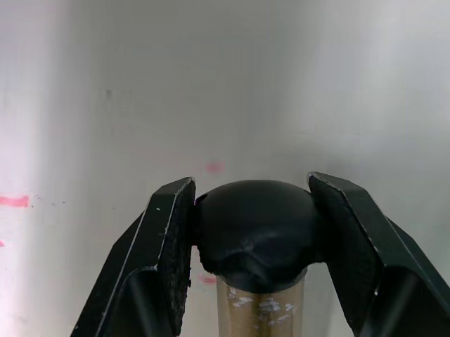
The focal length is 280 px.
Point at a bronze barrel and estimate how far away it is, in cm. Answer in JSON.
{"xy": [262, 313], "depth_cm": 7.5}
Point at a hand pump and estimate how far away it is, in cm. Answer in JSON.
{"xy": [253, 235], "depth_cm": 6.9}
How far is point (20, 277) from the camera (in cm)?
14.1
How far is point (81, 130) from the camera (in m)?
0.129
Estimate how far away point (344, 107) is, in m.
0.124
